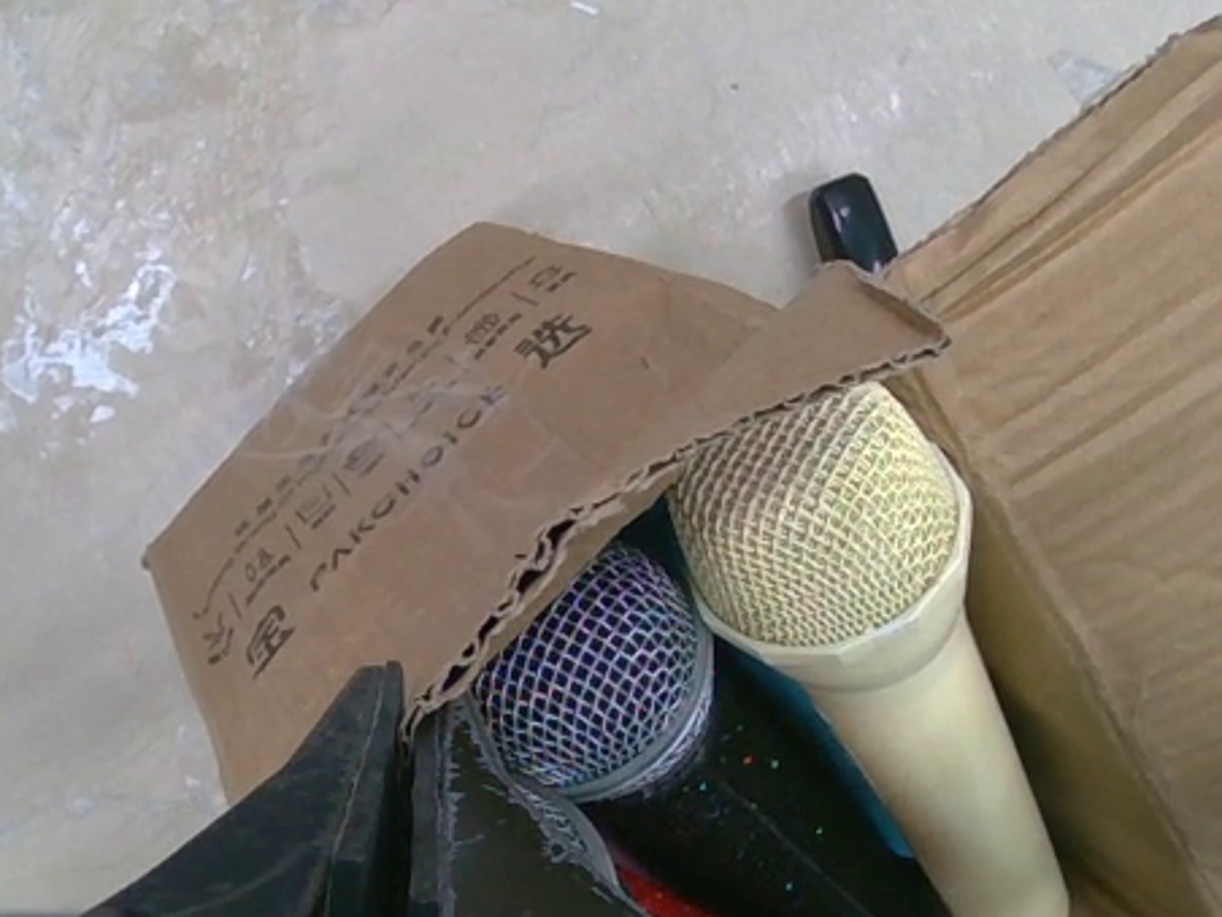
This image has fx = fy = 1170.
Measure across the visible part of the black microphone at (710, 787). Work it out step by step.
Real span ≈ 4.2 cm
Endpoints: (635, 851), (788, 722)
Span in pixels = sqrt((788 - 635)^2 + (851 - 722)^2) = 200 px
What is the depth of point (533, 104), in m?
0.378
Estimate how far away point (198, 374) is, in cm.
38.9
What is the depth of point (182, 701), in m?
0.406
